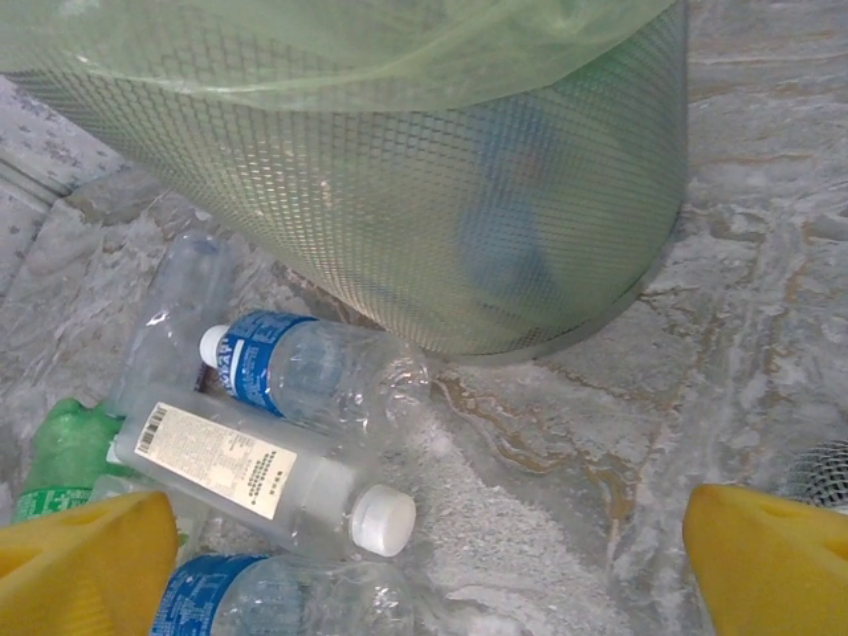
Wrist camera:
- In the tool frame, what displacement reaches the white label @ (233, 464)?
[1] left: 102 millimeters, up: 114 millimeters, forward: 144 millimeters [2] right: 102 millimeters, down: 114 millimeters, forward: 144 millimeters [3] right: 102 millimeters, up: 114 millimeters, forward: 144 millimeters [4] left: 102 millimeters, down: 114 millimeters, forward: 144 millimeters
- [4] left: 102 millimeters, down: 114 millimeters, forward: 144 millimeters
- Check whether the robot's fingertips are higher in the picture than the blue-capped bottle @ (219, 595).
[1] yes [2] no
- [1] yes
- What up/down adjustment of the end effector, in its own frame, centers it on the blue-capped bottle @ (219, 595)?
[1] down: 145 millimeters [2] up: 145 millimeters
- [1] down: 145 millimeters
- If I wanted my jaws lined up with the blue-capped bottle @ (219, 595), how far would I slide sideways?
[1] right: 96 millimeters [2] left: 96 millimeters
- [2] left: 96 millimeters
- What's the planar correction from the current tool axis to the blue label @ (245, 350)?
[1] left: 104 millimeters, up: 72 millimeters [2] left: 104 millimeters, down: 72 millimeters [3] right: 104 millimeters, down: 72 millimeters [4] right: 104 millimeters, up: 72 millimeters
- [2] left: 104 millimeters, down: 72 millimeters
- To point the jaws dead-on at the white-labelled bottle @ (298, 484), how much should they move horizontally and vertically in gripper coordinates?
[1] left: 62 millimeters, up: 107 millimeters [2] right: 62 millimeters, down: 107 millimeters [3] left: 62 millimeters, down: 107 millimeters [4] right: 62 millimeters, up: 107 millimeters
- [3] left: 62 millimeters, down: 107 millimeters
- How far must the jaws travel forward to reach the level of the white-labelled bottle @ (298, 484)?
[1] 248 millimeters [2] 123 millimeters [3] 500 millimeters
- [2] 123 millimeters
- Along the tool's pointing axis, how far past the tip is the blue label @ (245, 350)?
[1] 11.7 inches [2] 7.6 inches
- [2] 7.6 inches
